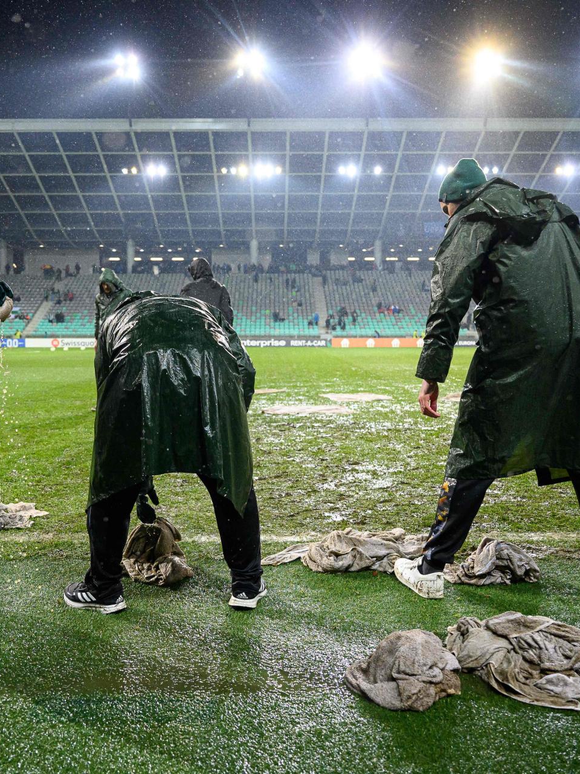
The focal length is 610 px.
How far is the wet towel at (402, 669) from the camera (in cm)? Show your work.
Edges: (346, 670), (460, 669)
True span ~ 38.5 cm
Apparent span = sqrt((460 - 346)**2 + (670 - 669)**2) = 114 px
Depth = focal length * true span / apparent span = 610 * 38.5 / 114 = 206.0 cm
